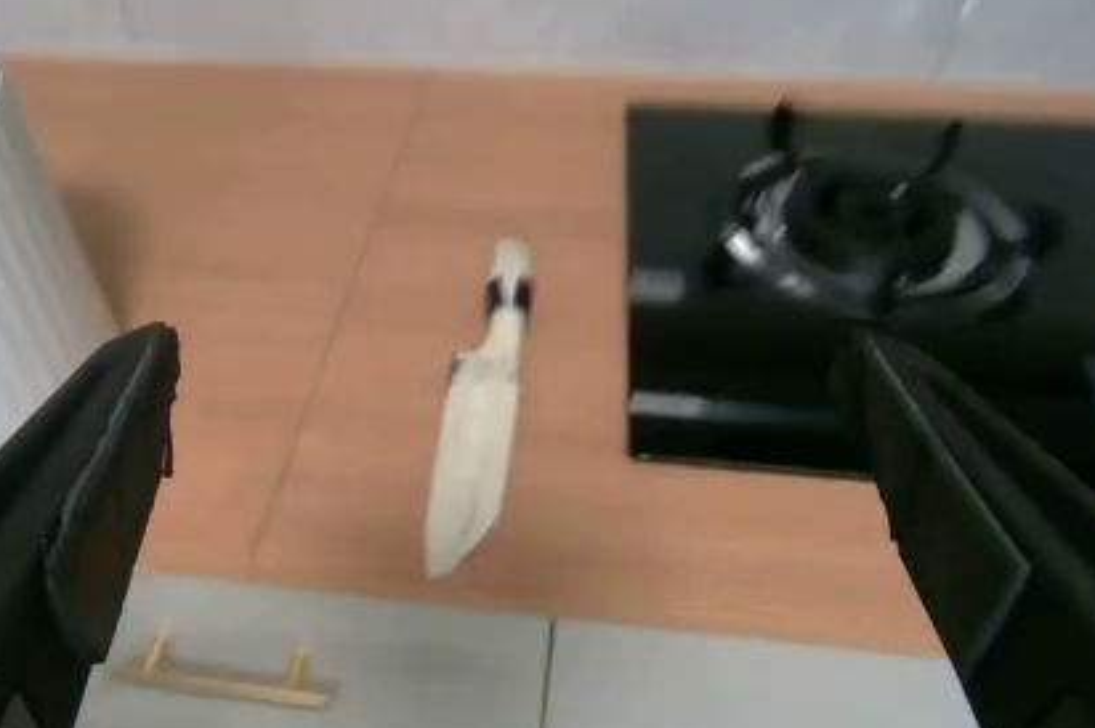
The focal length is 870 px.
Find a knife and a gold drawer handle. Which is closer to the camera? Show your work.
Knife: at (479, 421), depth ≈ 52.2 cm
Gold drawer handle: at (288, 692), depth ≈ 43.1 cm
Depths: 43.1 < 52.2
Closer to the camera: gold drawer handle
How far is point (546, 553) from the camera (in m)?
0.474
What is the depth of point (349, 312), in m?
0.611
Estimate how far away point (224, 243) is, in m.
0.666
